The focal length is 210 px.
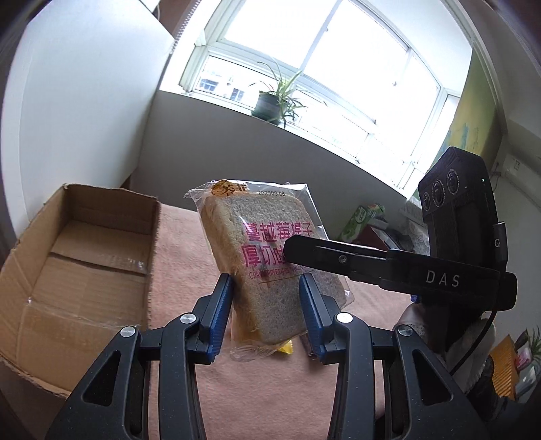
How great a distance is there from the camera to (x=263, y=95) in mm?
756

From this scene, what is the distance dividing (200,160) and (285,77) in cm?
104.5

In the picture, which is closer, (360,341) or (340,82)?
(360,341)

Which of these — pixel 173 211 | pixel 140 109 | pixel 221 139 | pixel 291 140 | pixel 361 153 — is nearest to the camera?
pixel 173 211

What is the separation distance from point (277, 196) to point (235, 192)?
3.2cm

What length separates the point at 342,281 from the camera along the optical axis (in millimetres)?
148

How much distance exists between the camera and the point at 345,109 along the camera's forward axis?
148.4cm

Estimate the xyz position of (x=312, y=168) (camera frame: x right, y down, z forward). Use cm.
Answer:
(20.7, -25.4, 90.0)

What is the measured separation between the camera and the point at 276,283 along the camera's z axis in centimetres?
11.5

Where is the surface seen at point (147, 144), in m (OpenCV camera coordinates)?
(-0.459, -0.310, 0.666)

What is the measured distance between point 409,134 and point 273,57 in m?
1.647

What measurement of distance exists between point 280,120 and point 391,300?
2.699 ft

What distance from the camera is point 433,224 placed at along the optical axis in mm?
136

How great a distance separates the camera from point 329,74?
1.311 m

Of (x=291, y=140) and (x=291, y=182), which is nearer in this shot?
(x=291, y=140)

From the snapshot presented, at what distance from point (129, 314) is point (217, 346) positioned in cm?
17.2

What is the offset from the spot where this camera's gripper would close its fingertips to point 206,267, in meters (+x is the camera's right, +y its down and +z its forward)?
(-0.088, 0.028, 0.162)

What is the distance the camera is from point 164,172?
2.456 feet

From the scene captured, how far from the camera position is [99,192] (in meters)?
0.224

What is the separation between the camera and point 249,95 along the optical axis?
1.312 m

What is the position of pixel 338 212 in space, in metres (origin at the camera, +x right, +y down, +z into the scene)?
(0.391, -0.069, 1.090)

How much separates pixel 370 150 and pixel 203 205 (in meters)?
2.095

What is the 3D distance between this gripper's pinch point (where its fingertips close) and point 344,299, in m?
0.062

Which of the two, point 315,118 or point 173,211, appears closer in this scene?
point 173,211

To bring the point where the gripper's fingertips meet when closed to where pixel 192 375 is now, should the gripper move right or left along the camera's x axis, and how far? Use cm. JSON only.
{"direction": "left", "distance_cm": 2.4}

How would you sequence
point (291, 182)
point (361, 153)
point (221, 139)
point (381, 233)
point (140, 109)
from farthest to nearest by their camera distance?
point (361, 153)
point (381, 233)
point (291, 182)
point (221, 139)
point (140, 109)

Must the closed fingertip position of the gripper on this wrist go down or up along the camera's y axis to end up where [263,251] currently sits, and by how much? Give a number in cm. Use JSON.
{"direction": "up", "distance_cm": 1.9}
